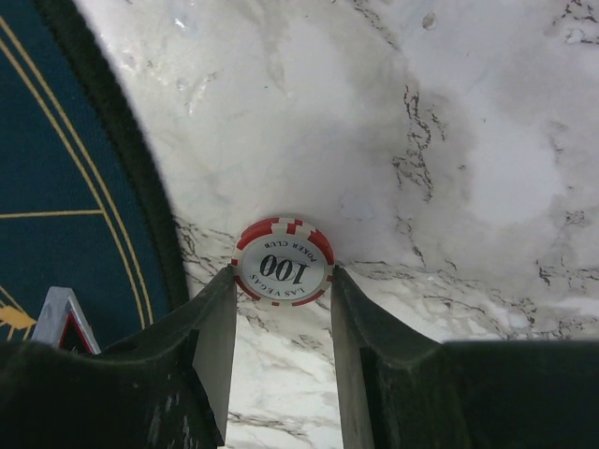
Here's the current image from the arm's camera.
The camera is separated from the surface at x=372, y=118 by 4.6 inches.
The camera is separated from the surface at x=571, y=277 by 5.9 inches.
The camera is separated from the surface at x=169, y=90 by 4.5 inches.
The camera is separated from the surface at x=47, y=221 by 5.7 inches.
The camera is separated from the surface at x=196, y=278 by 6.6 inches.
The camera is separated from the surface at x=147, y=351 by 2.7 inches.
